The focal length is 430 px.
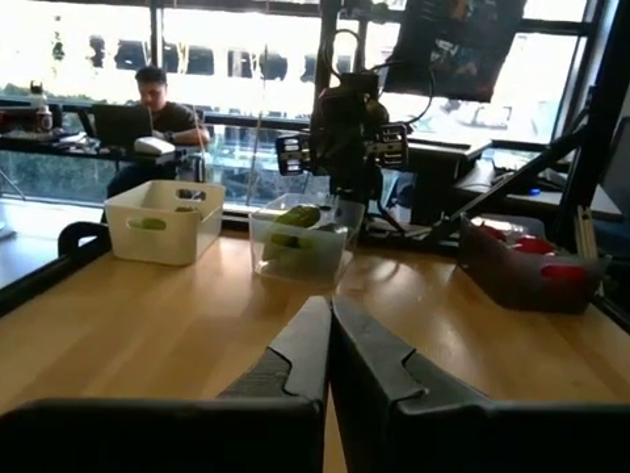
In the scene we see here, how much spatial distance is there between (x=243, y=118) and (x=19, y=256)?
1.785 meters

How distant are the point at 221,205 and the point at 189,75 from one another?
107.88 inches

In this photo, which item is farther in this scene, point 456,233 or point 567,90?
point 567,90

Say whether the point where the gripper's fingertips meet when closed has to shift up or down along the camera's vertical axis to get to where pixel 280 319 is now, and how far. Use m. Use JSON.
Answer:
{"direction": "down", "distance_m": 0.075}

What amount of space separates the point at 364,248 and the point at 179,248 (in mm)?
314

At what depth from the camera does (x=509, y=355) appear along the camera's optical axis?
1.520 ft

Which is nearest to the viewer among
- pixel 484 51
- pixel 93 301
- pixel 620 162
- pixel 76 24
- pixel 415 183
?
pixel 93 301

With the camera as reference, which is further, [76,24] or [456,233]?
[76,24]

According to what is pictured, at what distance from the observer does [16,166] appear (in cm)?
342.9

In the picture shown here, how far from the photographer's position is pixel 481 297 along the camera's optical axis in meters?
0.598

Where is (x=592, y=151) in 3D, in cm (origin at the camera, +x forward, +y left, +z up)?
(68.7, -43.4, 13.2)

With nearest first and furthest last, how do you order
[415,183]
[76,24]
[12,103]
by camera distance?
1. [415,183]
2. [12,103]
3. [76,24]

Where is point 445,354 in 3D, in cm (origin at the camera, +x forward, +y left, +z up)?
(45.2, -13.6, -12.3)

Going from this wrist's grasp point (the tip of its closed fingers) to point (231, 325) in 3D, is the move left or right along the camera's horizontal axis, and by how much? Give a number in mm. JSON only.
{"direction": "left", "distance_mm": 96}

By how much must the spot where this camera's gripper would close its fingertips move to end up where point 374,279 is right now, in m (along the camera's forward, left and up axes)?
(0.515, -0.082, -0.042)

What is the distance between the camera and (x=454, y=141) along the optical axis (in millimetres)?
1136

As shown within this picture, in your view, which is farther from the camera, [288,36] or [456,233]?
[288,36]

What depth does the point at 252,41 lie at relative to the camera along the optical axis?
302.1 cm

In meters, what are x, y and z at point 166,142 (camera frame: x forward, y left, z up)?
(2.123, 0.758, 0.477)

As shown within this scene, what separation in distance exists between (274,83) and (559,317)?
287.5 cm

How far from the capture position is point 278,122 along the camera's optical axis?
3.184m

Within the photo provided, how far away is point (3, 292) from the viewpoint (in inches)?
17.26

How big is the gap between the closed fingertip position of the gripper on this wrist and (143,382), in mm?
309

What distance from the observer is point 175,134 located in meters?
2.454

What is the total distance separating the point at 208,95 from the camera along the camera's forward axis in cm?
314.5

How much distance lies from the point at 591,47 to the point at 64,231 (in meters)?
3.563

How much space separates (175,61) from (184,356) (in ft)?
10.307
